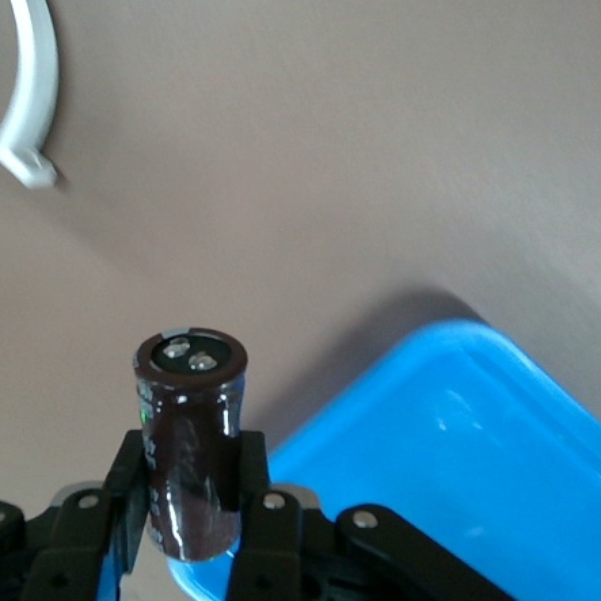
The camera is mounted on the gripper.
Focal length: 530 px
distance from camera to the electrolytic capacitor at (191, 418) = 13 cm
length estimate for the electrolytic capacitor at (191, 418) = 6 cm
